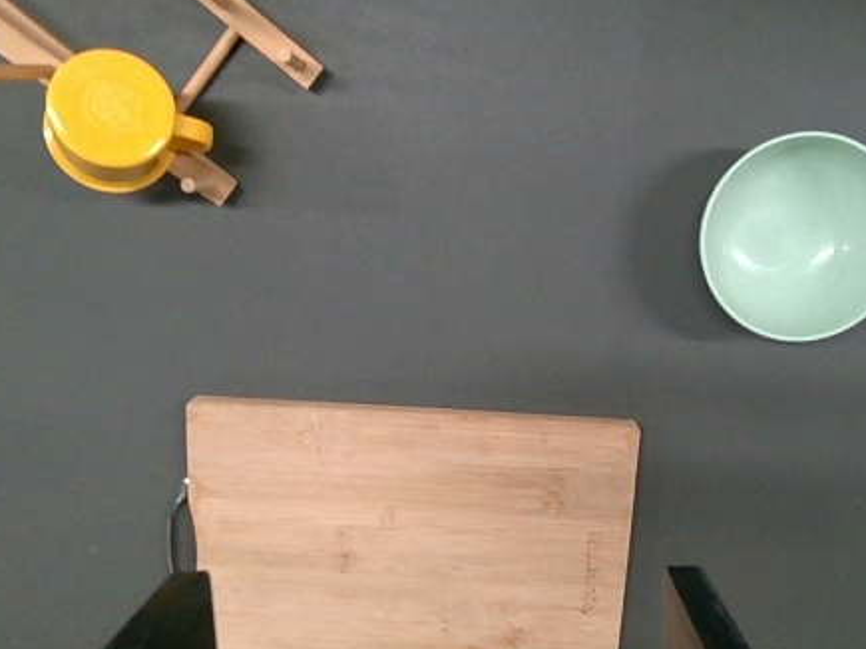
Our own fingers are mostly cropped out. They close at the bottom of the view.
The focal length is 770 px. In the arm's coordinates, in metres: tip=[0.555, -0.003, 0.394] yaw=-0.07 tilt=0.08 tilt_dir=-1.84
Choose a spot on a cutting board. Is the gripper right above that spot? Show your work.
Cutting board: pixel (411, 556)
Going straight down, the gripper lands at: (484, 321)
Offset right in the picture ~ -0.058 m
Offset up in the picture ~ -0.176 m
Picture right, in the arm's axes = (cos(yaw), sin(yaw)) = (cos(-0.07), sin(-0.07)) = (0.998, -0.070)
Picture up, in the arm's axes = (-sin(yaw), cos(yaw)) = (0.070, 0.998)
Move = offset right * picture right + offset up * picture up = -0.058 * (0.998, -0.070) + (-0.176) * (0.070, 0.998) = (-0.070, -0.172) m
Goal = tip + move = (0.555, -0.003) + (-0.070, -0.172) = (0.485, -0.175) m
Length of the move = sqrt((-0.070)**2 + (-0.172)**2) = 0.186 m
Lined up (within 0.02 m)? 0.186 >= 0.02, so no
